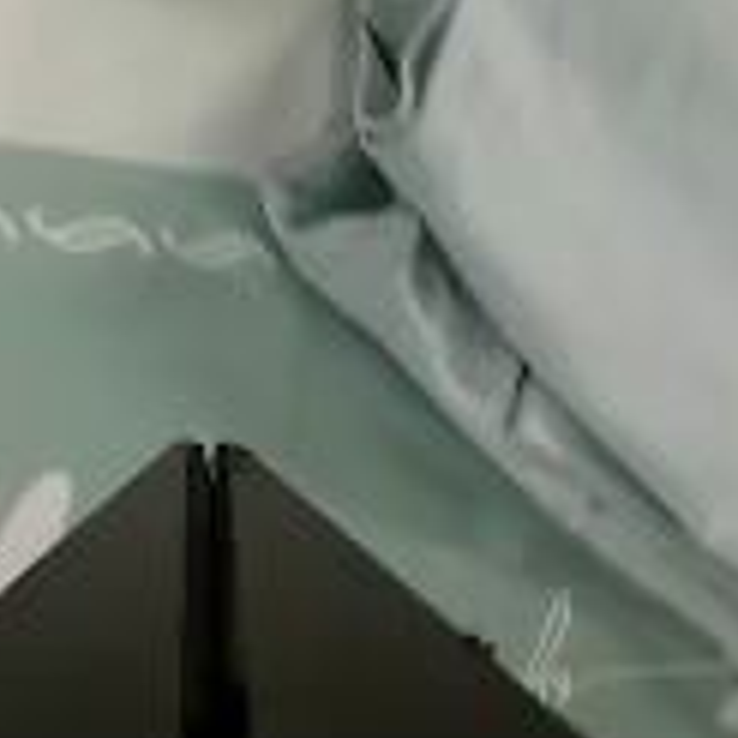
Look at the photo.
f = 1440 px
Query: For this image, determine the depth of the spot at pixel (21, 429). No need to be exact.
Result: 32 cm.
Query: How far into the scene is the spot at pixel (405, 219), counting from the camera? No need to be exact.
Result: 38 cm.
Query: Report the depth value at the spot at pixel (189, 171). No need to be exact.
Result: 34 cm.
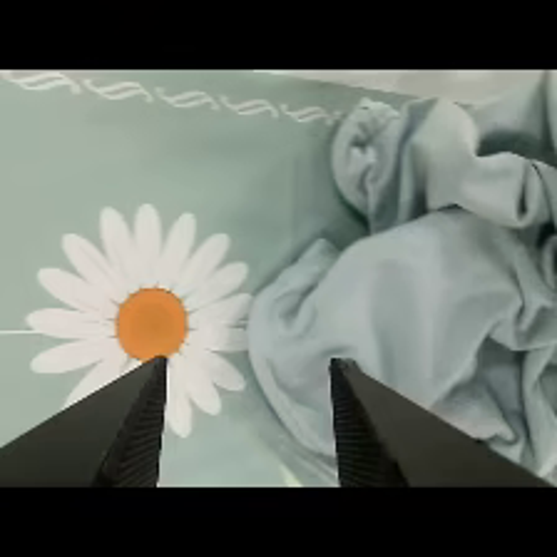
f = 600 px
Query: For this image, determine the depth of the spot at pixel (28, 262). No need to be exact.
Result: 27 cm.
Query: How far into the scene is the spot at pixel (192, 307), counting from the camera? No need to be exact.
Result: 31 cm.
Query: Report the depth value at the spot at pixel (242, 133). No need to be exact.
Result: 31 cm.
